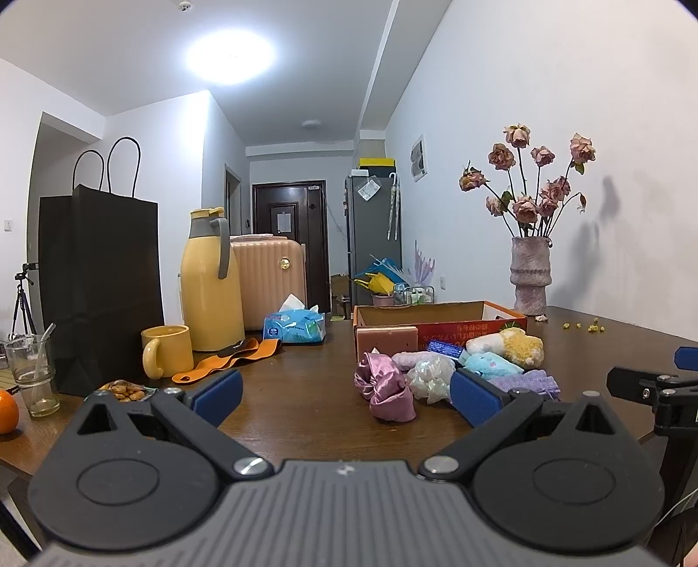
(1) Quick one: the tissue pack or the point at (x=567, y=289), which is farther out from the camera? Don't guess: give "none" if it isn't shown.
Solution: point at (x=567, y=289)
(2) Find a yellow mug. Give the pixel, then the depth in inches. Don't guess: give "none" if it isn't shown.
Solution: (x=168, y=351), 19.7 in
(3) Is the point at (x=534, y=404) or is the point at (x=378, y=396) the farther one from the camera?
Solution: point at (x=378, y=396)
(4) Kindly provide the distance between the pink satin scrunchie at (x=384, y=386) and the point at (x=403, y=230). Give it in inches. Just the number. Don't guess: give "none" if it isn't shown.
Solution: 124.5
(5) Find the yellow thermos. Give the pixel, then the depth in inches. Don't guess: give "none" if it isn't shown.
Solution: (x=212, y=284), 25.7 in
